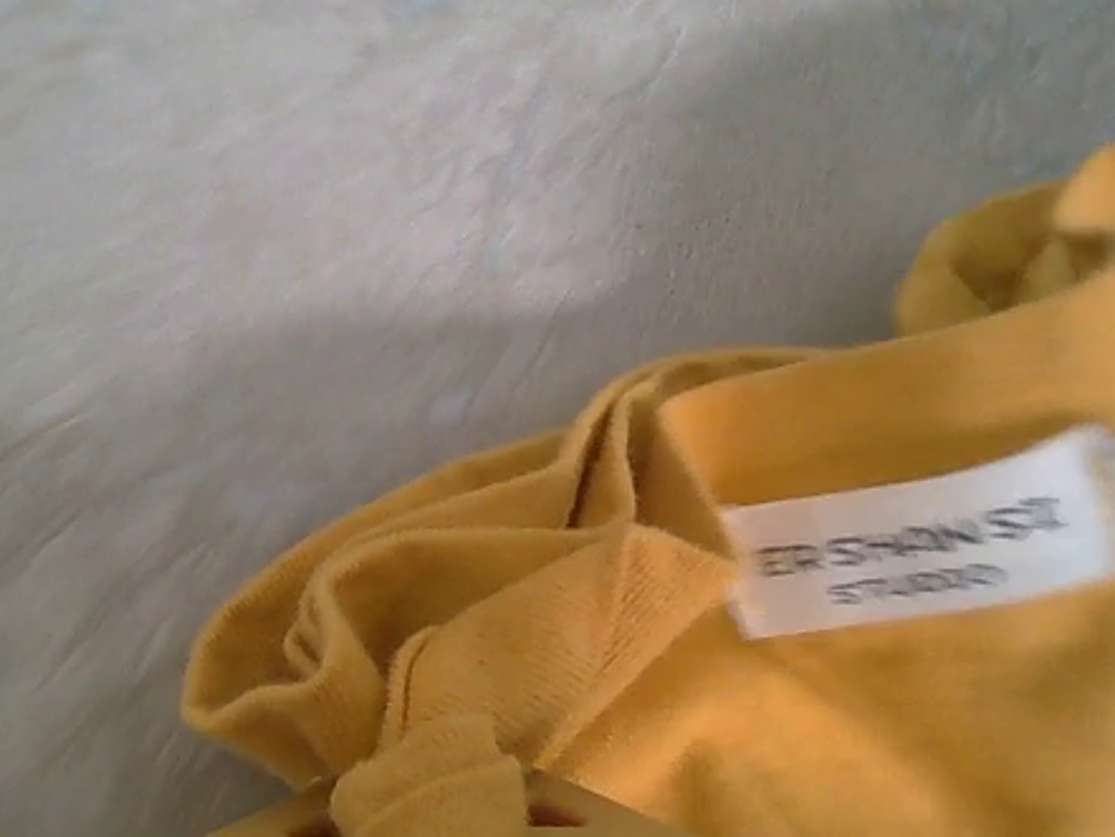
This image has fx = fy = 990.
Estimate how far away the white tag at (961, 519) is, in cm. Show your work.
Physical size ~ 1.5 cm
Opposite edges: (951, 474), (982, 605)
Size in pixels = sqrt((982 - 951)**2 + (605 - 474)**2) = 135 px
Depth = focal length * physical size / size in pixels = 990 * 1.5 / 135 = 11.0 cm
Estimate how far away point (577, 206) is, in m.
0.125
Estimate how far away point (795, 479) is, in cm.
11.5
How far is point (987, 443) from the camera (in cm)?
11.0
